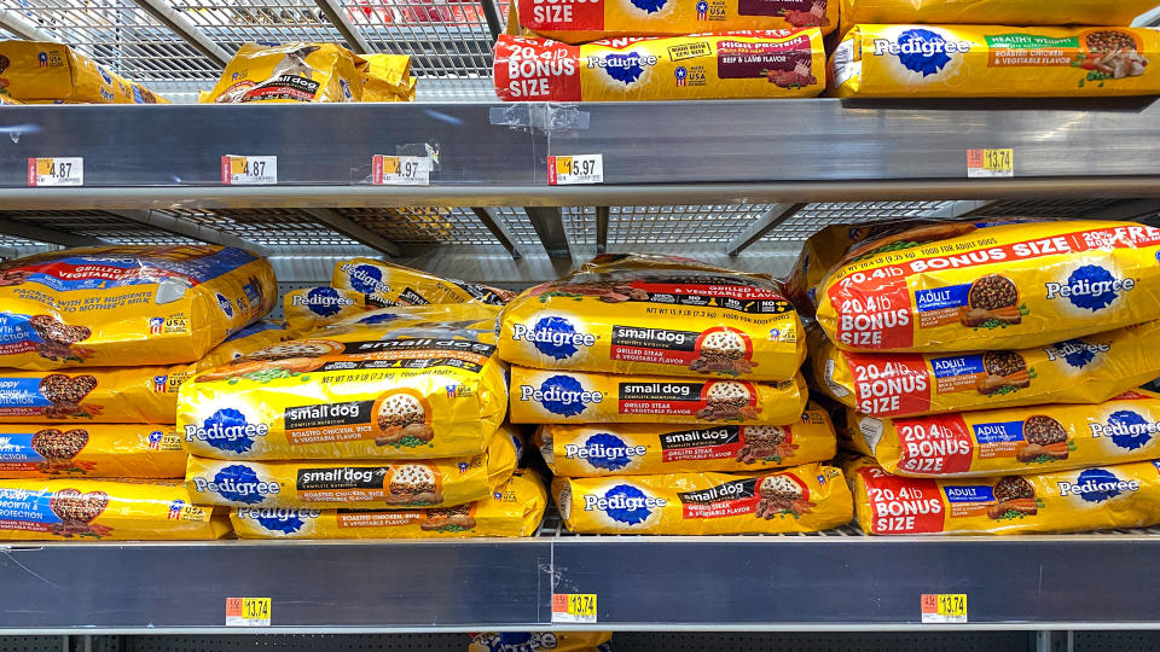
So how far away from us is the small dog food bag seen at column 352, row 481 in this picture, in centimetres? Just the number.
81.2
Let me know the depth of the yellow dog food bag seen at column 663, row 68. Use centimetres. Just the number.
76.7
